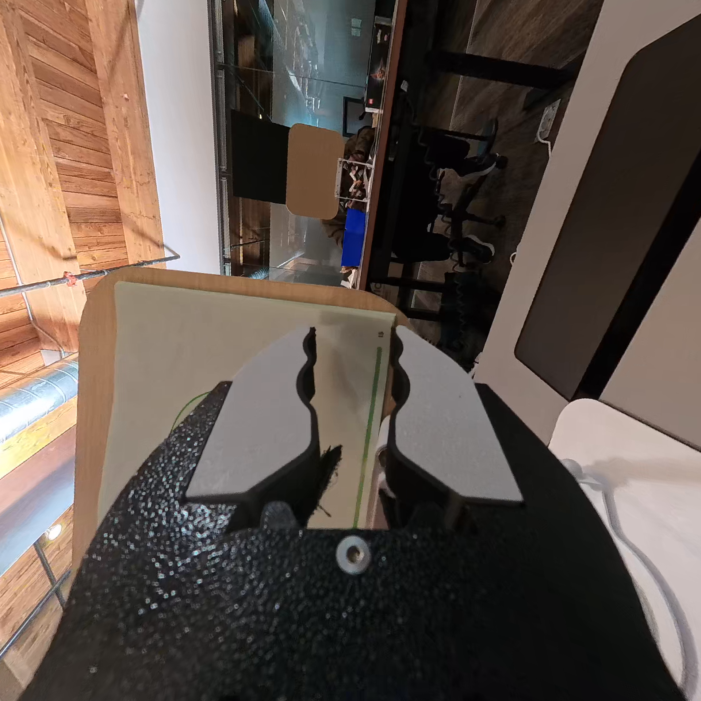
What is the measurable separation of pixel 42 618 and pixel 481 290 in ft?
16.06

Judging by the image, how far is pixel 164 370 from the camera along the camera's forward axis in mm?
181

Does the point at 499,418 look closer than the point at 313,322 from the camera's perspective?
Yes

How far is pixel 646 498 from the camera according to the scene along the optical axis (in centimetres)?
17.4

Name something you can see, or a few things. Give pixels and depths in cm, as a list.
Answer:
- pale instruction page (212, 341): 17.2 cm

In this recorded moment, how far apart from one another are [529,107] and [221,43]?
9.853 ft

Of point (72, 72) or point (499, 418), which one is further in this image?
point (72, 72)

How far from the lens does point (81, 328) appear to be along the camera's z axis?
202 mm

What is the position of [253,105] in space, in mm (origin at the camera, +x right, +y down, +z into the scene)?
(-1029, -2599, 3122)

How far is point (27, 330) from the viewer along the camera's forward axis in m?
2.41

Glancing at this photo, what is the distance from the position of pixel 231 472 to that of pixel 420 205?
5.256ft

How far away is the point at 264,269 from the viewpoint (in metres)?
4.18

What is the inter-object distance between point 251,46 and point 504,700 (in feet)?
14.08

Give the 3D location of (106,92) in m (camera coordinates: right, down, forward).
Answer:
(-2.339, -2.468, 2.818)

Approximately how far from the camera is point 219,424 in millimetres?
78

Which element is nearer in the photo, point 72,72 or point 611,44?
point 611,44

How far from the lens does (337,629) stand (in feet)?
0.14

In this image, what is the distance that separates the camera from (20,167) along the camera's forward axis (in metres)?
2.01
